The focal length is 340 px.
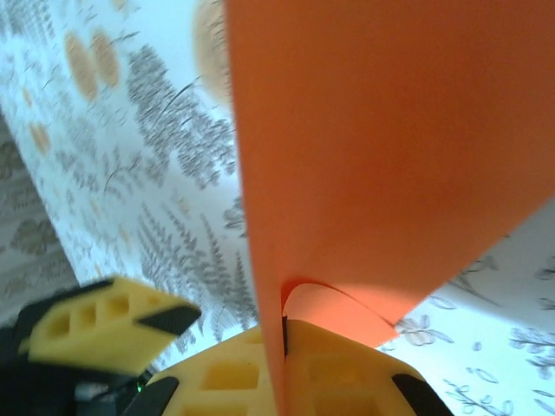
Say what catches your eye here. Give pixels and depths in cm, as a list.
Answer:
- paper plane (381, 146): 8.8 cm

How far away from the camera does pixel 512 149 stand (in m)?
0.069

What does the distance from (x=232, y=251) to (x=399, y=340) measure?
0.280 ft

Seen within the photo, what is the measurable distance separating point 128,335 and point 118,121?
0.126 m

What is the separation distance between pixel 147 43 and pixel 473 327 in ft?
0.533

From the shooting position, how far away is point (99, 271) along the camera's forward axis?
41.1 cm

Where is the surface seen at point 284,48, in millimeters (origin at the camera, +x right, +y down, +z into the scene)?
(1, -45, 96)

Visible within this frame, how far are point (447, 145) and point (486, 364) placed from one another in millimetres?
62

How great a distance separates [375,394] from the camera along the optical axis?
0.187 feet

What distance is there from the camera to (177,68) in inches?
5.50

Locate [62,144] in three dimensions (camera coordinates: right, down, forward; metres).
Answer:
(-0.198, -0.058, 0.305)

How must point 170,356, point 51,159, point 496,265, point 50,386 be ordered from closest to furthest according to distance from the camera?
point 496,265 → point 50,386 → point 170,356 → point 51,159

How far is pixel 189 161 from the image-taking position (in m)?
0.161

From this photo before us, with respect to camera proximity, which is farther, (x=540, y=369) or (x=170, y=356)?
(x=170, y=356)

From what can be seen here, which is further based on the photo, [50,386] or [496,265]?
[50,386]

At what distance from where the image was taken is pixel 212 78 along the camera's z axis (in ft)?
0.415

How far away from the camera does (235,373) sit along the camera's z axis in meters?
0.070

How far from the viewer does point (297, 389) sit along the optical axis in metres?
0.058
